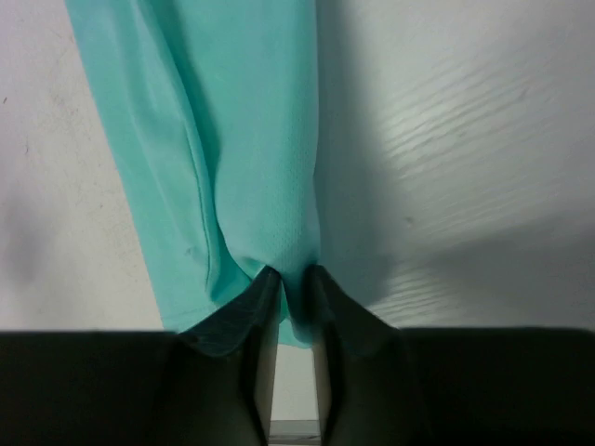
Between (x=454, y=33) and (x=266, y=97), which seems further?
(x=266, y=97)

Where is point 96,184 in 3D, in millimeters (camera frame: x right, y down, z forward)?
(-163, -31, 297)

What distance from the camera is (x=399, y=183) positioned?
0.518ft

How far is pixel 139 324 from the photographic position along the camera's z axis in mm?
302

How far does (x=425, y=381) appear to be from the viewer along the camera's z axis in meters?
0.030

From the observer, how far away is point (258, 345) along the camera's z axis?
7.8cm

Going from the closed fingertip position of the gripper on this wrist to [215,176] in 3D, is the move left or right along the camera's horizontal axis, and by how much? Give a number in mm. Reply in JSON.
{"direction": "left", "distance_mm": 42}

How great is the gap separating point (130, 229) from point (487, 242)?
0.808 ft

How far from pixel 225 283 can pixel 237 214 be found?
0.058 m

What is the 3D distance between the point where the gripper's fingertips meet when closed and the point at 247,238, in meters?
0.028

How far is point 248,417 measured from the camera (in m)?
0.065

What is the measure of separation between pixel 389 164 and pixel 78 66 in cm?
25.8

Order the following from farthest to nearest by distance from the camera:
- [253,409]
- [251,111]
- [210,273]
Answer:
[210,273] > [251,111] > [253,409]

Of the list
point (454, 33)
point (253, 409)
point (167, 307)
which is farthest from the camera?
point (167, 307)

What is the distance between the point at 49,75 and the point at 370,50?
0.943 feet

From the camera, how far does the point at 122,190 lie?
10.95 inches

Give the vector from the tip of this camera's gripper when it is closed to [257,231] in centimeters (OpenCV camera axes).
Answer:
(-1.4, -1.4, 1.0)

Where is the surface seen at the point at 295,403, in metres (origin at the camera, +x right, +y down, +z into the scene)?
(0.000, 0.110, 0.220)

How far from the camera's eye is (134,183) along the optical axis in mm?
260

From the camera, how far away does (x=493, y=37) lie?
0.129 m

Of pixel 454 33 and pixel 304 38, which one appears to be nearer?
pixel 454 33

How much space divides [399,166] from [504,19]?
0.063 metres

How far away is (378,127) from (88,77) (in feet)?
0.724

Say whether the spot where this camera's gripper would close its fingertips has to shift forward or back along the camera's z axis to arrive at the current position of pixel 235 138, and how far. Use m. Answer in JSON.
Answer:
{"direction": "forward", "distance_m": 0.042}

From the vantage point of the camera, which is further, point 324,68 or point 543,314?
point 324,68

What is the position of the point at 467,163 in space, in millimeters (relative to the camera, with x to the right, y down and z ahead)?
(67, -23, 142)

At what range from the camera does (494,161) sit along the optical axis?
13.6 cm
